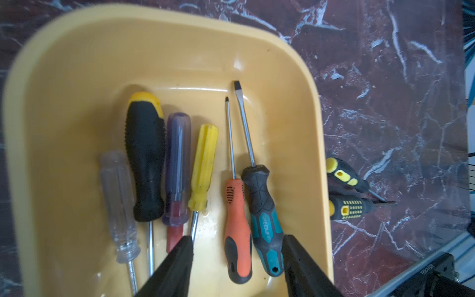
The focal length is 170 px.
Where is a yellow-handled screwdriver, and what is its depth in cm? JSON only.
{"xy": [208, 130], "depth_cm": 14.0}
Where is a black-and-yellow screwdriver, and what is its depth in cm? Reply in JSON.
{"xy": [340, 171], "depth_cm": 19.6}
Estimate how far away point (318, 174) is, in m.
0.126
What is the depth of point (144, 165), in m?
0.117
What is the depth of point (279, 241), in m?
0.150
